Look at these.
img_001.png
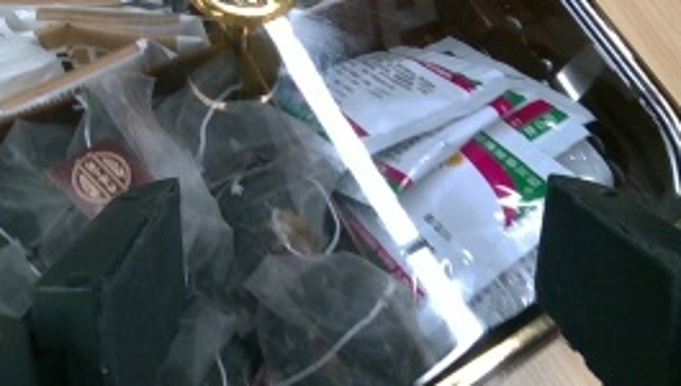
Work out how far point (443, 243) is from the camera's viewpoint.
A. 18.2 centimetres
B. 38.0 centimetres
A.
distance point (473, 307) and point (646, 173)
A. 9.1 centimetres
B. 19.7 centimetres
A.
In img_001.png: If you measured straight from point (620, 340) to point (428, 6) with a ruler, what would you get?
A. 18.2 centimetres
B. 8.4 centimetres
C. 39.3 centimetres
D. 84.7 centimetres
A.
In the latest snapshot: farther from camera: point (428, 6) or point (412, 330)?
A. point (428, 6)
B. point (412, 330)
A.
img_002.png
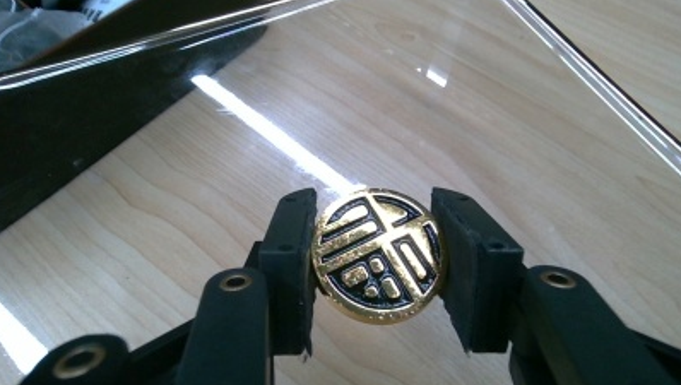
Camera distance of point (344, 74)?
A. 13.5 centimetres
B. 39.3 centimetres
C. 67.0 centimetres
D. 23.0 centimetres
D.
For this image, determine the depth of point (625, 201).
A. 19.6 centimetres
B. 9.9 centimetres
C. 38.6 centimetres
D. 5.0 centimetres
A.
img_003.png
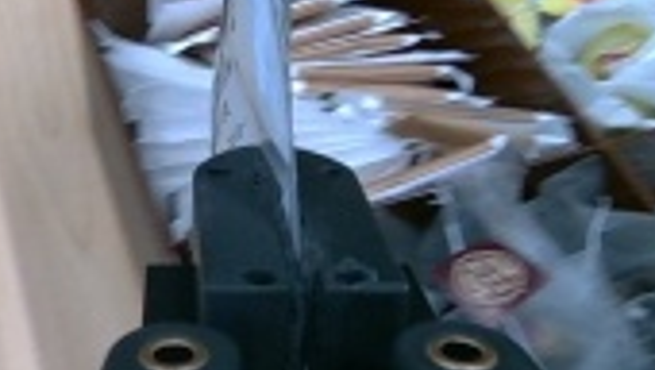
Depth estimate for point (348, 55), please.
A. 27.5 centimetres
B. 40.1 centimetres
A.
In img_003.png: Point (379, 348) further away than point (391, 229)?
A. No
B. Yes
A.
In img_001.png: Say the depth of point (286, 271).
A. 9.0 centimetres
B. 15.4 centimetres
B.
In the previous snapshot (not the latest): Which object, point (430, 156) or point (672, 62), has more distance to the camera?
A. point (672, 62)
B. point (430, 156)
A.
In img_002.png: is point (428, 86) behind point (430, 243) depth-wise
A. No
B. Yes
B.
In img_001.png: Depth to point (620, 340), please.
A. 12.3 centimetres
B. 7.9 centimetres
B.
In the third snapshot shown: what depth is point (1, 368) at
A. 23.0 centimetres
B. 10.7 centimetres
A.
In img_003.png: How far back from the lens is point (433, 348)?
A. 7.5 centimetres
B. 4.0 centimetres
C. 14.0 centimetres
A.
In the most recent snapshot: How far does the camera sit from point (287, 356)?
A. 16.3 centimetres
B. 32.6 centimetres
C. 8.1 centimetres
C.
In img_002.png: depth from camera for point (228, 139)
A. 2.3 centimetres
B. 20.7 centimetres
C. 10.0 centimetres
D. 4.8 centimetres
B.
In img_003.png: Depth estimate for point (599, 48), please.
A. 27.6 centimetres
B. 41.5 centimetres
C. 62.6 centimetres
A.
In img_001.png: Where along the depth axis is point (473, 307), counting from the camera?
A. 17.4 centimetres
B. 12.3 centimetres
A.
